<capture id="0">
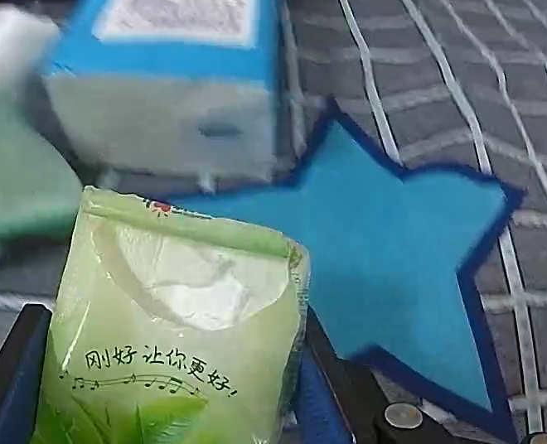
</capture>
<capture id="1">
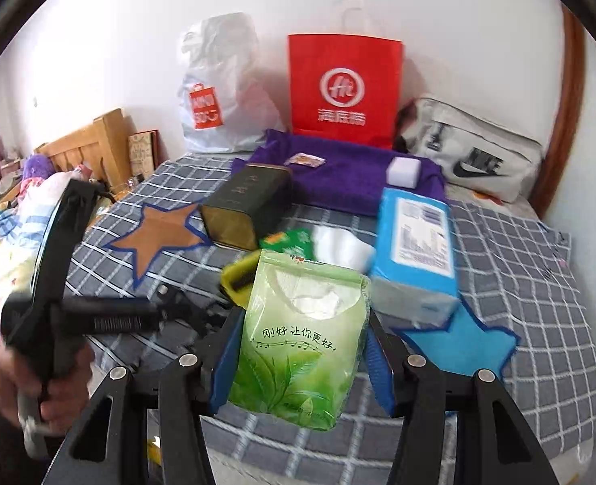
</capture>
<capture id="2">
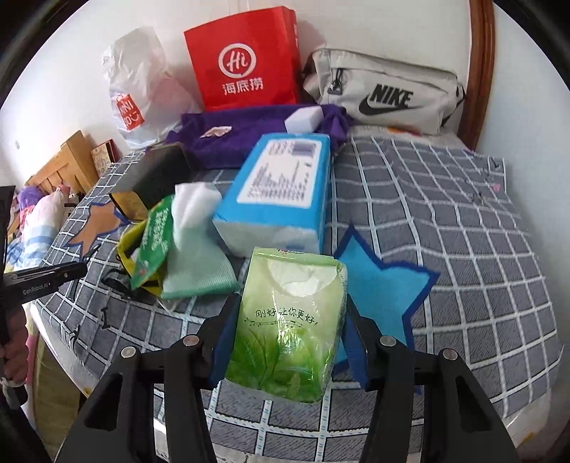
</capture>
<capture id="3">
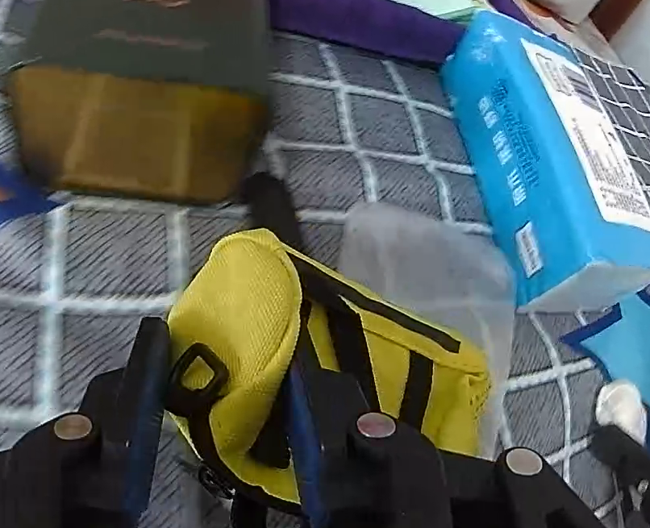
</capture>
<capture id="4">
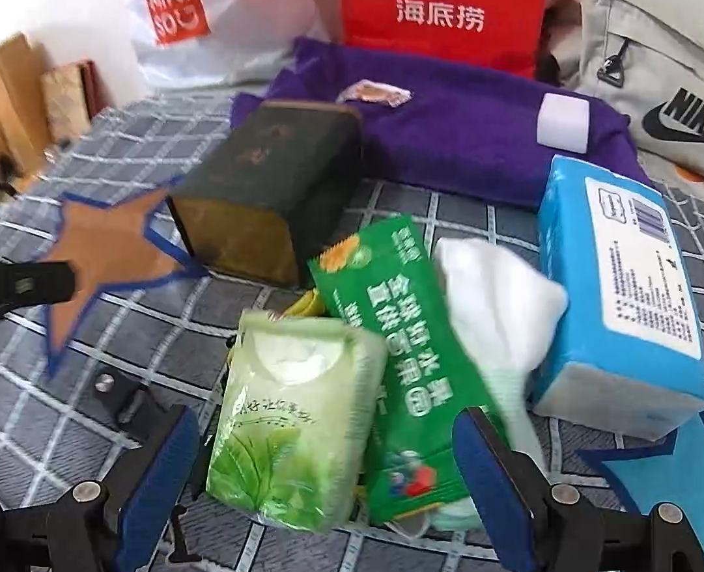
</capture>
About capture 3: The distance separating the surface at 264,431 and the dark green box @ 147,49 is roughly 0.104 metres.
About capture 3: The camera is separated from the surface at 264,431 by 0.107 metres.
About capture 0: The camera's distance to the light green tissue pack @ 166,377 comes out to 0.094 metres.
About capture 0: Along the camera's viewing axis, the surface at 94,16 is 0.195 metres out.
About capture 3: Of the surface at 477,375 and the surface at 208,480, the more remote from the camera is the surface at 477,375.
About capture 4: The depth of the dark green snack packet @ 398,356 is 0.150 metres.
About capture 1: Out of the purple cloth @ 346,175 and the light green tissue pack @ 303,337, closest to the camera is the light green tissue pack.
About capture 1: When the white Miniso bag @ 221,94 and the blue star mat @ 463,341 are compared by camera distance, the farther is the white Miniso bag.
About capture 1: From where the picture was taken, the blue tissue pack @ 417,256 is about 0.219 metres away.
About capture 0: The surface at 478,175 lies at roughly 0.214 metres from the camera.
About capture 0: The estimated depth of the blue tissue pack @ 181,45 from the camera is 0.184 metres.
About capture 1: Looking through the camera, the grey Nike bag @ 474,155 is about 0.390 metres away.
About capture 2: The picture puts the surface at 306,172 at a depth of 0.199 metres.
